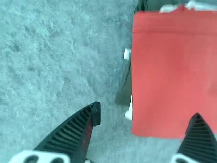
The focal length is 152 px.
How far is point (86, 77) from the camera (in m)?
0.238
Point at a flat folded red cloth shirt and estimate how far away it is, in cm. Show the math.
Pixel: (166, 68)
Opposite edges: (174, 9), (174, 138)
Apparent span = 138 − 9 = 129 px
Physical span ≈ 15.3 cm
Distance from the camera = focal length × physical span ÷ apparent span = 152 × 15.3 ÷ 129 = 18.0 cm
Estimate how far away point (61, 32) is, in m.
0.221
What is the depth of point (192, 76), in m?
0.177
